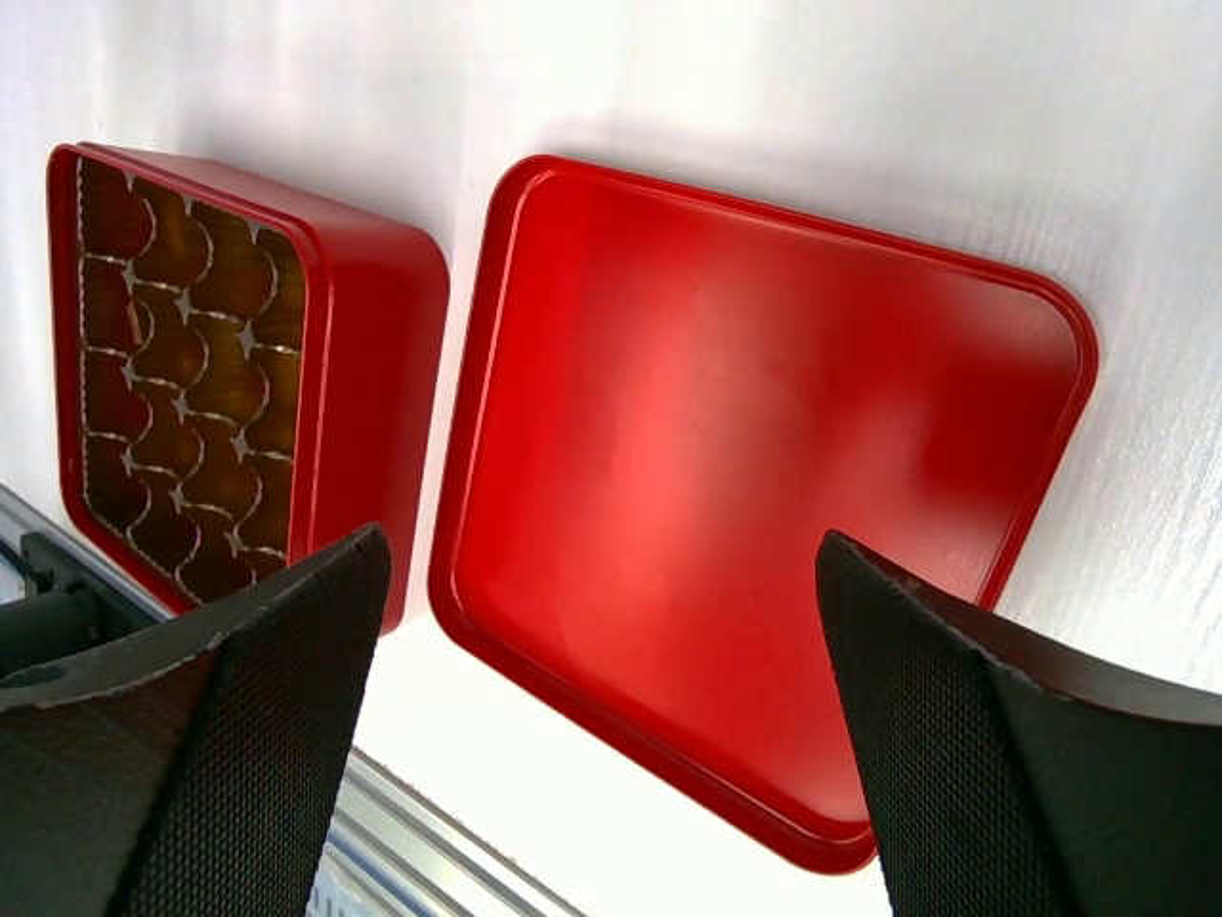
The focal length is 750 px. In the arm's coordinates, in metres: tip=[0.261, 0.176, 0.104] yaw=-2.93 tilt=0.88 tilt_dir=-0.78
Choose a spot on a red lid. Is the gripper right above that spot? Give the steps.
Red lid: at (711, 381)
Where the gripper would land: (771, 476)
Error right in the picture ≈ -0.020 m
Error up in the picture ≈ 0.027 m
Picture right, in the arm's axes = (cos(yaw), sin(yaw)) = (cos(-2.93), sin(-2.93)) = (-0.978, -0.210)
Picture up, in the arm's axes = (-sin(yaw), cos(yaw)) = (0.210, -0.978)
Move = error right × picture right + error up × picture up = -0.020 × (-0.978, -0.210) + 0.027 × (0.210, -0.978) = (0.025, -0.022) m
New position = tip + move = (0.261, 0.176) + (0.025, -0.022) = (0.286, 0.154) m
Length of the move = √(0.025² + (-0.022)²) = 0.033 m
Lined up (within 0.02 m)? 0.033 ≥ 0.02, so no
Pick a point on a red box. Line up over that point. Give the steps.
Red box: at (249, 323)
Where the gripper would land: (771, 476)
Error right in the picture ≈ -0.183 m
Error up in the picture ≈ 0.044 m
Picture right, in the arm's axes = (cos(yaw), sin(yaw)) = (cos(-2.93), sin(-2.93)) = (-0.978, -0.210)
Picture up, in the arm's axes = (-sin(yaw), cos(yaw)) = (0.210, -0.978)
Move = error right × picture right + error up × picture up = -0.183 × (-0.978, -0.210) + 0.044 × (0.210, -0.978) = (0.188, -0.005) m
New position = tip + move = (0.261, 0.176) + (0.188, -0.005) = (0.449, 0.171) m
Length of the move = √(0.188² + (-0.005)²) = 0.188 m
Lined up to begin with (within 0.02 m)? 0.188 ≥ 0.02, so no
